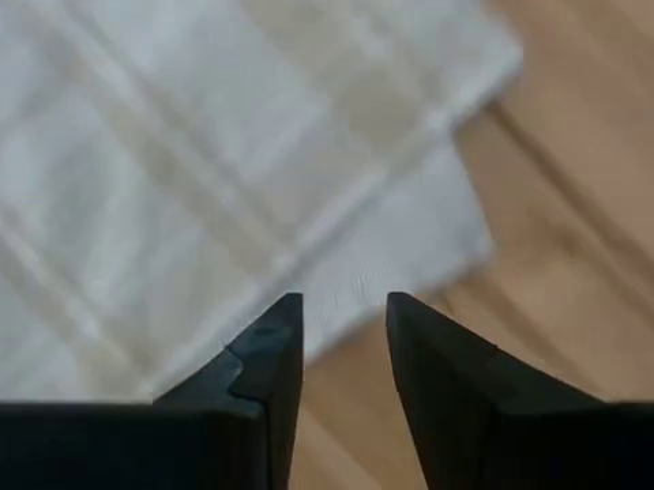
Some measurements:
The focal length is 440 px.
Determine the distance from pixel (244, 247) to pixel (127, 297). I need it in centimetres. 5.7 cm
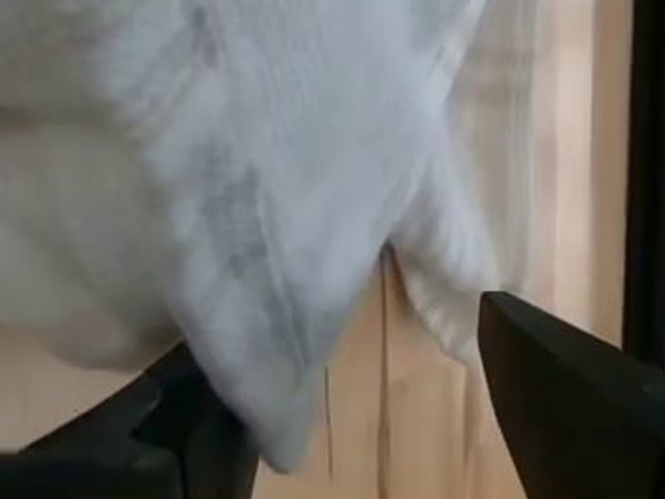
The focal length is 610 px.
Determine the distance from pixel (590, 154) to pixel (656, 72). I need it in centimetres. 5.4 cm
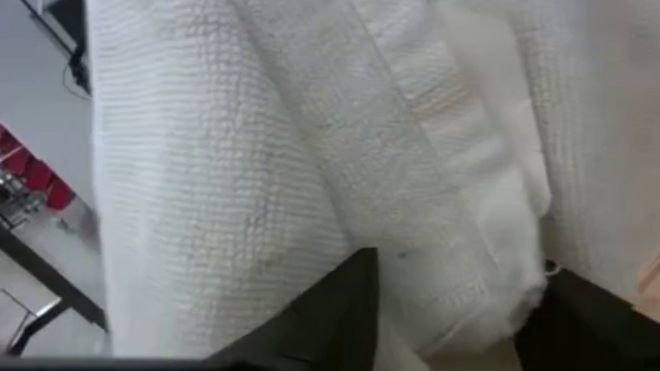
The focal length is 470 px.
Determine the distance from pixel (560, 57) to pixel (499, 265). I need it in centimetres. 4.8 cm
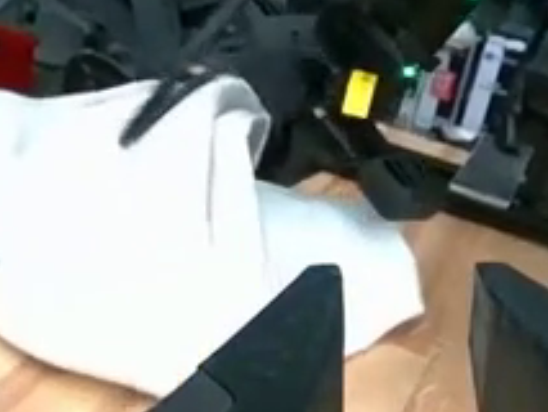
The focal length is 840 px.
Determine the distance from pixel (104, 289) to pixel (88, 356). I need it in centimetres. 4.4 cm
